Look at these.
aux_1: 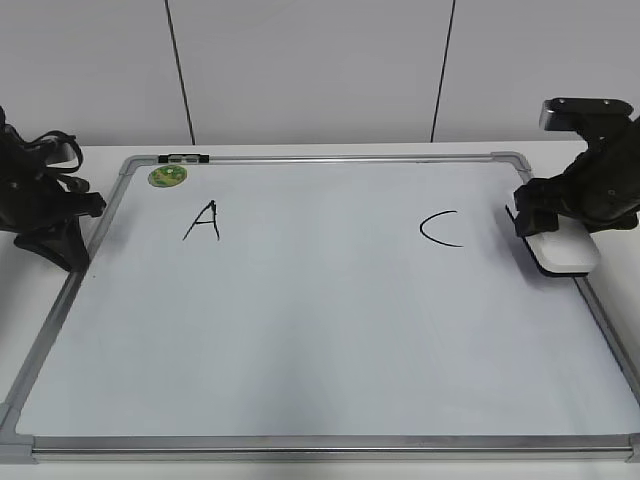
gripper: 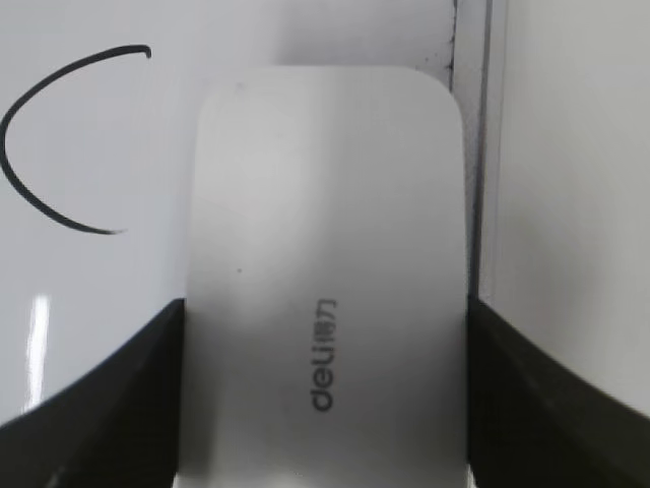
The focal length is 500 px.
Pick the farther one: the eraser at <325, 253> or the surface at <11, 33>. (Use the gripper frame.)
The surface at <11, 33>

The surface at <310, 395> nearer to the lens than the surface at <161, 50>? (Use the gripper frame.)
Yes

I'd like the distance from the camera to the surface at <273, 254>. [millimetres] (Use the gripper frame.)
About 104 millimetres

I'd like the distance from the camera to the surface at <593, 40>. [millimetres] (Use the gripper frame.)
About 188 millimetres

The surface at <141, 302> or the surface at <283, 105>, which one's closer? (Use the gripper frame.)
The surface at <283, 105>

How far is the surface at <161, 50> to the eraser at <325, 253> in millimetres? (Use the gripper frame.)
About 139 millimetres

